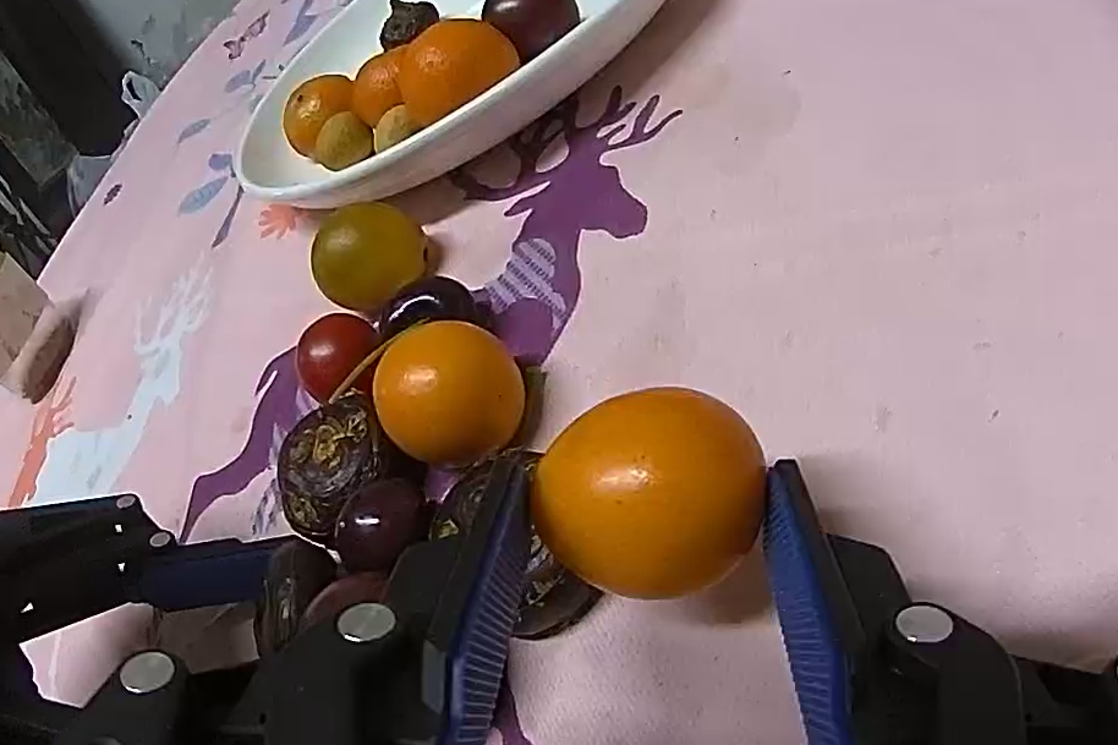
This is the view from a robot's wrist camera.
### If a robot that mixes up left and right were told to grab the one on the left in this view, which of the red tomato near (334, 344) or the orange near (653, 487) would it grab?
The orange

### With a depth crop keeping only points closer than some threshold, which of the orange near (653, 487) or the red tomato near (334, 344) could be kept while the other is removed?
The orange

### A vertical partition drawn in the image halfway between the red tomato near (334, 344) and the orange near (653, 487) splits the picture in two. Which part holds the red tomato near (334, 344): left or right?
Left

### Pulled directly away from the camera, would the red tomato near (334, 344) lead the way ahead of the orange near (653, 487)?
Yes

